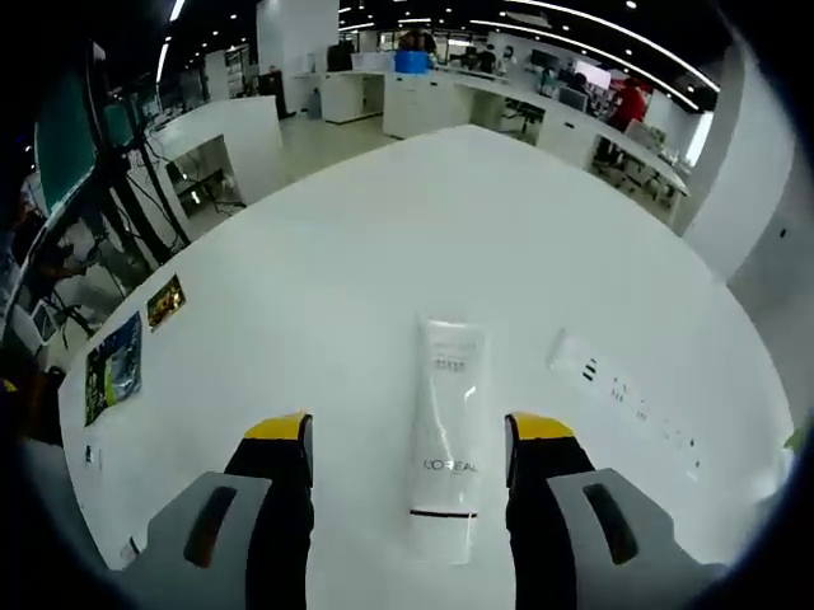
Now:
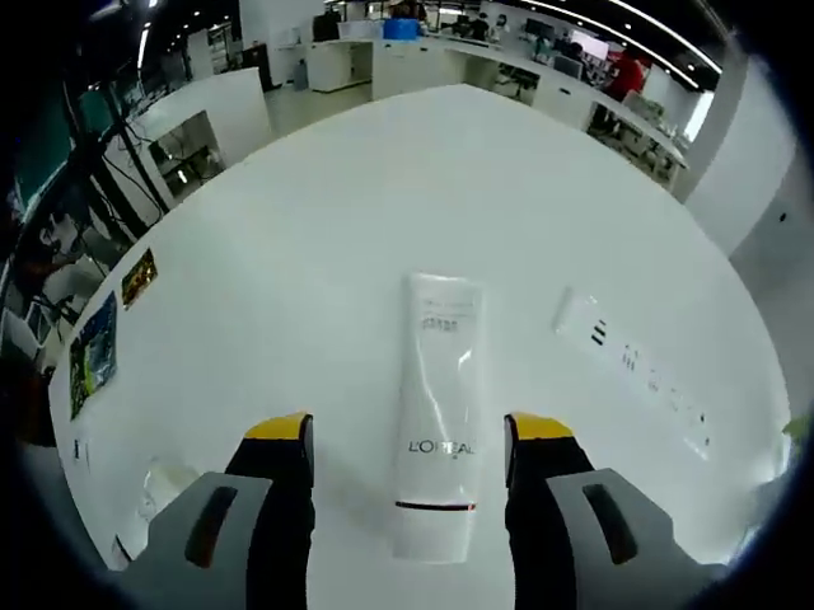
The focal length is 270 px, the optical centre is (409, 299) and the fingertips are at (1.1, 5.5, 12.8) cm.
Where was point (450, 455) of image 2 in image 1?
[457, 472]
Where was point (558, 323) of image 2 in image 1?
[553, 359]
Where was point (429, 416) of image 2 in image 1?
[439, 440]
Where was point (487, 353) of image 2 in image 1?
[489, 387]
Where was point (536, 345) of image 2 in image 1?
[531, 380]
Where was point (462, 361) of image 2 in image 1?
[468, 395]
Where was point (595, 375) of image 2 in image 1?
[586, 407]
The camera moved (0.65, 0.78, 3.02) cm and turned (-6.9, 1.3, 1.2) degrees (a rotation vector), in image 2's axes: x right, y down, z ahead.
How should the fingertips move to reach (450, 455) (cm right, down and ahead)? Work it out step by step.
Match in image 1: (457, 472)
Lens distortion: too large to triangulate
Depth ~ 13.3 cm
Right of the camera ~ 2.4 cm
Down from the camera ~ 8.9 cm
Offset = (right, down, depth) - fingertips = (2.4, 8.9, 13.3) - (1.1, 5.5, 12.8) = (1.3, 3.4, 0.5) cm
Between the fingers? no
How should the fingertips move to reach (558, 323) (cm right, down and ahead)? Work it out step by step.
Match in image 1: (553, 359)
Lens distortion: too large to triangulate
Depth ~ 18.8 cm
Right of the camera ~ 11.8 cm
Down from the camera ~ 1.9 cm
Offset = (right, down, depth) - fingertips = (11.8, 1.9, 18.8) - (1.1, 5.5, 12.8) = (10.7, -3.6, 6.0) cm
Between the fingers? no
